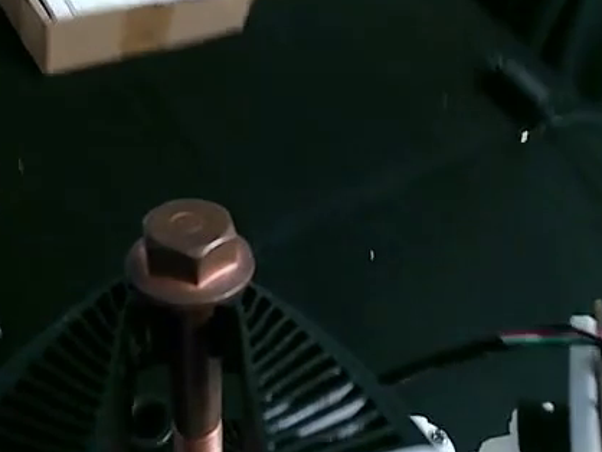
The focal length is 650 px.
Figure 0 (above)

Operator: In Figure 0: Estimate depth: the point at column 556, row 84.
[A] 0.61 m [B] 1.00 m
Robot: [A] 0.61 m
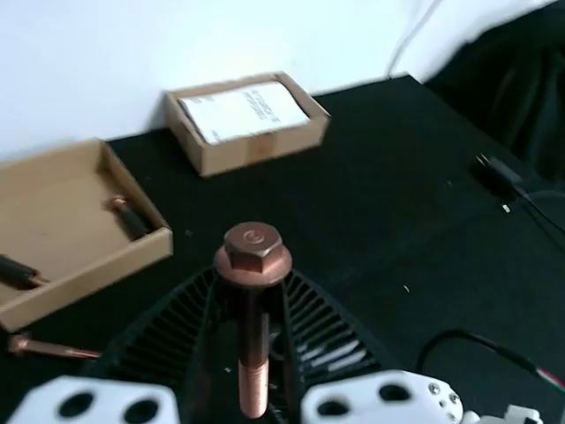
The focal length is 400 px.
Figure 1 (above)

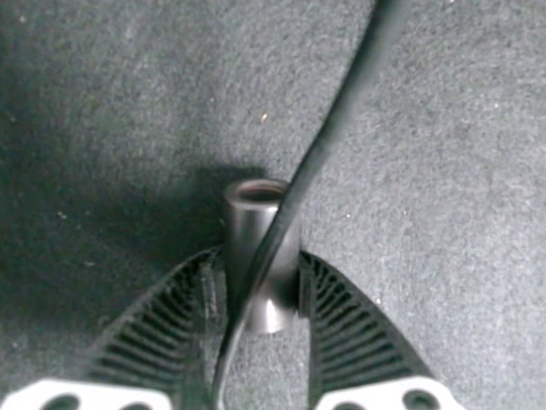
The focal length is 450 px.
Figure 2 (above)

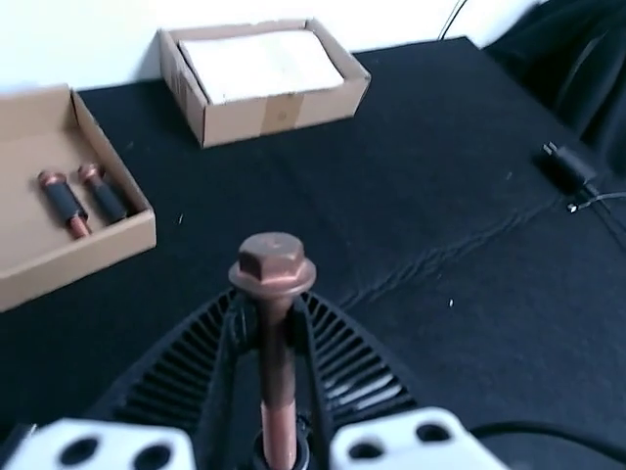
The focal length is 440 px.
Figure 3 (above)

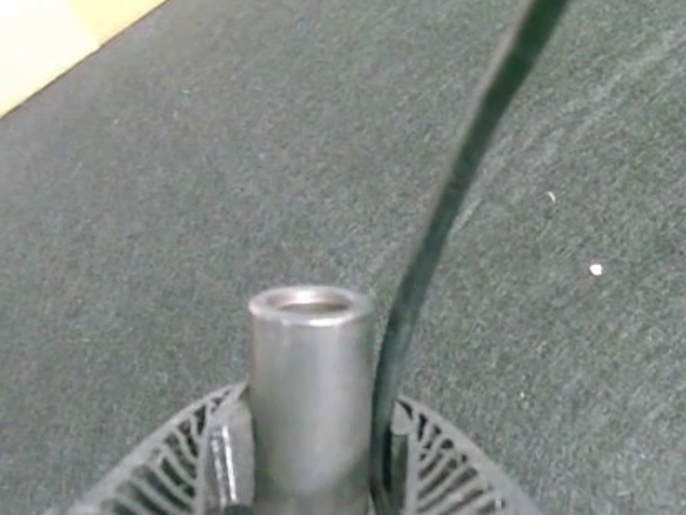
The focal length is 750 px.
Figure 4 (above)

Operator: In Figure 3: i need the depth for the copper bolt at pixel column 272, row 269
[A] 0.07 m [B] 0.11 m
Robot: [B] 0.11 m
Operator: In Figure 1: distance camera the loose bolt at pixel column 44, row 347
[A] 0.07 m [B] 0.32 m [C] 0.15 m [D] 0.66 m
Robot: [B] 0.32 m
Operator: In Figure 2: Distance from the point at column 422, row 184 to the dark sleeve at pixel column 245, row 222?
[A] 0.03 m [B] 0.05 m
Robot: [B] 0.05 m
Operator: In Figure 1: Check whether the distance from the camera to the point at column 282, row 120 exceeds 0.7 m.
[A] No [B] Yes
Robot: [A] No
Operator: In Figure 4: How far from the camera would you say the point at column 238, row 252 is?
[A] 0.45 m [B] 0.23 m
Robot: [B] 0.23 m
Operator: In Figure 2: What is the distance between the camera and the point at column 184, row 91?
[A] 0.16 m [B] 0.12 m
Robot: [B] 0.12 m
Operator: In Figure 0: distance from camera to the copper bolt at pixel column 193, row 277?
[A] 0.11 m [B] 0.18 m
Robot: [A] 0.11 m
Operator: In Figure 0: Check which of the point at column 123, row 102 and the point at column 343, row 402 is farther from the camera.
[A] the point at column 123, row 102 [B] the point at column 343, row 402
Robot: [A] the point at column 123, row 102
